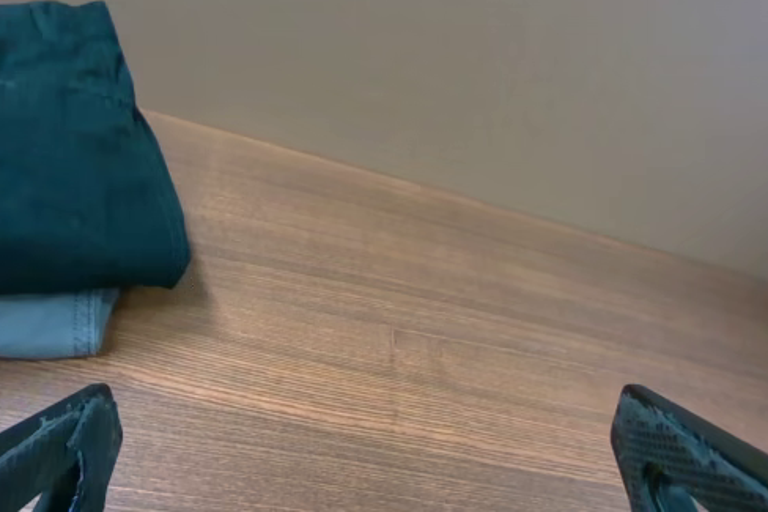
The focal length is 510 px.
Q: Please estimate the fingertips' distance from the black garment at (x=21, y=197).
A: Around 24.4 cm.
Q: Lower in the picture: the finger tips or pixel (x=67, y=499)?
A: Pixel (x=67, y=499).
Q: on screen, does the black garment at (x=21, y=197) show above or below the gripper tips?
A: Above.
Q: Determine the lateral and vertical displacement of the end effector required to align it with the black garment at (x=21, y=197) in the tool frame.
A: 17.7 cm to the left / 2.6 cm down.
